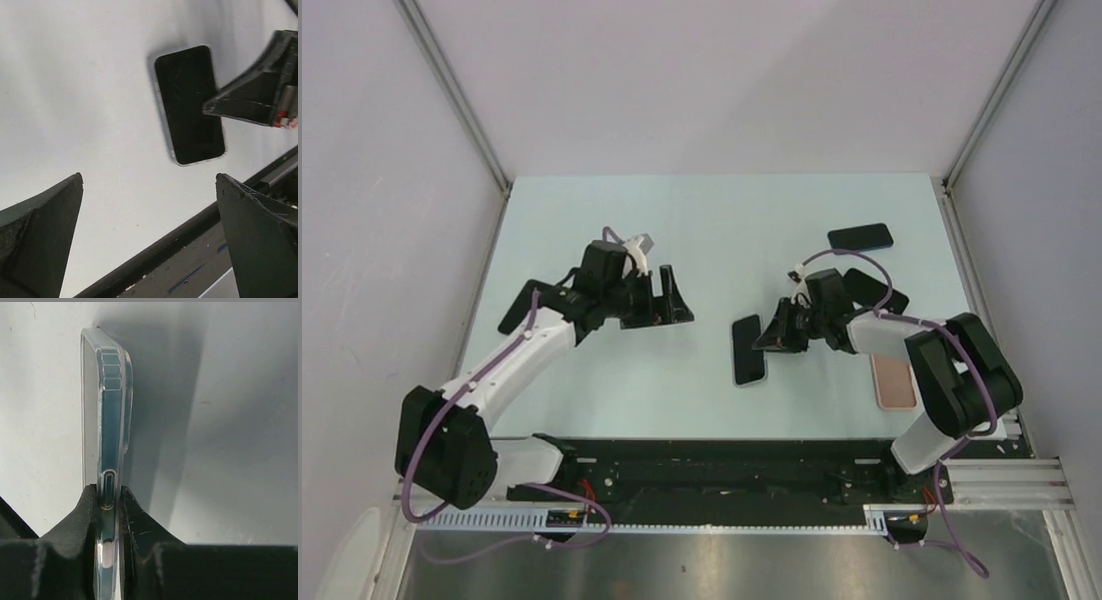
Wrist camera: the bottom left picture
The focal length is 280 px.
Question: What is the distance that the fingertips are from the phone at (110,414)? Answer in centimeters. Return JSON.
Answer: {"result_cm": 5.5}

